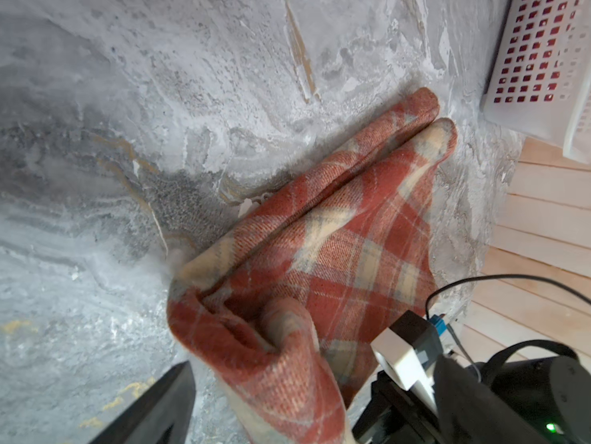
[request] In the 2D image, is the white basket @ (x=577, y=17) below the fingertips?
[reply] no
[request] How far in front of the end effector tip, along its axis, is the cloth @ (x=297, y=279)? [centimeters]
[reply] approx. 10 cm
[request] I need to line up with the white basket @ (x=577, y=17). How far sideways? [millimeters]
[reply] right 258 mm
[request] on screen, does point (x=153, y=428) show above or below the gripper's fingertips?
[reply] below
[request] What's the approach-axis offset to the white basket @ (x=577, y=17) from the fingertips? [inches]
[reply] approx. 10 in
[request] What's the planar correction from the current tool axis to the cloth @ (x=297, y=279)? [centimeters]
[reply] left 1 cm, down 4 cm
